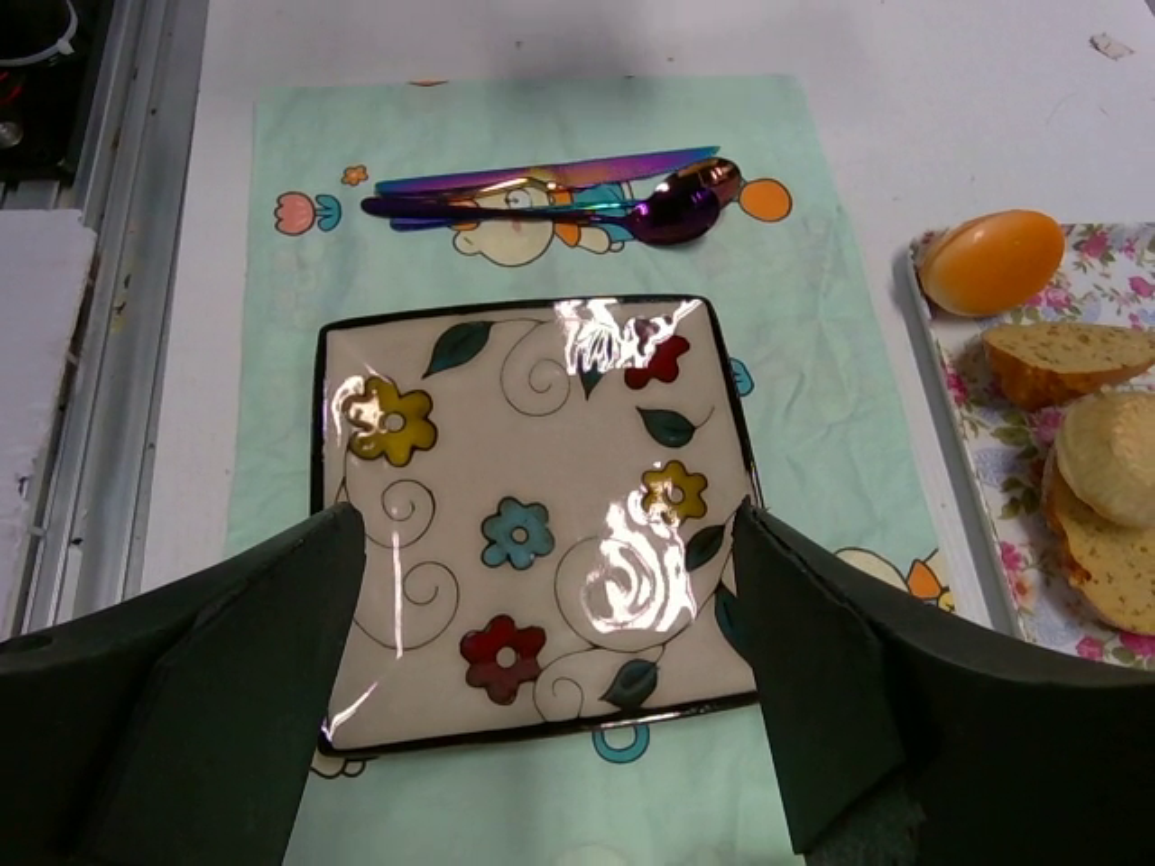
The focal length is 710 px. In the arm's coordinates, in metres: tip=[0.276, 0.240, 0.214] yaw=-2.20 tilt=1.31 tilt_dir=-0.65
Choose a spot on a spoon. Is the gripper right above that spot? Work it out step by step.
Spoon: at (675, 215)
Spot straight below the gripper: (524, 649)
Offset right in the picture ~ 0.077 m
Offset up in the picture ~ 0.242 m
Picture right, in the arm's axes = (cos(yaw), sin(yaw)) = (cos(-2.20), sin(-2.20)) = (-0.589, -0.808)
Picture up, in the arm's axes = (-sin(yaw), cos(yaw)) = (0.808, -0.589)
Move = offset right * picture right + offset up * picture up = 0.077 * (-0.589, -0.808) + 0.242 * (0.808, -0.589) = (0.150, -0.205) m
Goal = tip + move = (0.276, 0.240) + (0.150, -0.205) = (0.426, 0.035) m
Length of the move = sqrt(0.150**2 + (-0.205)**2) = 0.254 m
Lined up (within 0.02 m)? 0.254 >= 0.02, so no
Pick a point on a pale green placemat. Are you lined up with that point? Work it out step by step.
Pale green placemat: at (675, 792)
Spot straight below the gripper: (524, 649)
Offset right in the picture ~ 0.069 m
Offset up in the picture ~ -0.060 m
Picture right, in the arm's axes = (cos(yaw), sin(yaw)) = (cos(-2.20), sin(-2.20)) = (-0.589, -0.808)
Picture up, in the arm's axes = (-sin(yaw), cos(yaw)) = (0.808, -0.589)
Move = offset right * picture right + offset up * picture up = 0.069 * (-0.589, -0.808) + (-0.060) * (0.808, -0.589) = (-0.089, -0.020) m
Goal = tip + move = (0.276, 0.240) + (-0.089, -0.020) = (0.187, 0.220) m
Length of the move = sqrt((-0.089)**2 + (-0.020)**2) = 0.091 m
Lined up (within 0.02 m)? 0.091 >= 0.02, so no
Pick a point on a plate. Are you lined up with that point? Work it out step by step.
Plate: at (544, 460)
Spot straight below the gripper: (524, 649)
Offset right in the picture ~ 0.006 m
Offset up in the picture ~ 0.092 m
Picture right, in the arm's axes = (cos(yaw), sin(yaw)) = (cos(-2.20), sin(-2.20)) = (-0.589, -0.808)
Picture up, in the arm's axes = (-sin(yaw), cos(yaw)) = (0.808, -0.589)
Move = offset right * picture right + offset up * picture up = 0.006 * (-0.589, -0.808) + 0.092 * (0.808, -0.589) = (0.071, -0.059) m
Goal = tip + move = (0.276, 0.240) + (0.071, -0.059) = (0.347, 0.181) m
Length of the move = sqrt(0.071**2 + (-0.059)**2) = 0.092 m
Lined up (within 0.02 m)? 0.092 >= 0.02, so no
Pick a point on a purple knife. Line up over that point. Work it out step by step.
Purple knife: at (610, 170)
Spot straight below the gripper: (524, 649)
Offset right in the picture ~ 0.042 m
Offset up in the picture ~ 0.290 m
Picture right, in the arm's axes = (cos(yaw), sin(yaw)) = (cos(-2.20), sin(-2.20)) = (-0.589, -0.808)
Picture up, in the arm's axes = (-sin(yaw), cos(yaw)) = (0.808, -0.589)
Move = offset right * picture right + offset up * picture up = 0.042 * (-0.589, -0.808) + 0.290 * (0.808, -0.589) = (0.210, -0.205) m
Goal = tip + move = (0.276, 0.240) + (0.210, -0.205) = (0.486, 0.035) m
Length of the move = sqrt(0.210**2 + (-0.205)**2) = 0.293 m
Lined up already (within 0.02 m)? 0.293 >= 0.02, so no
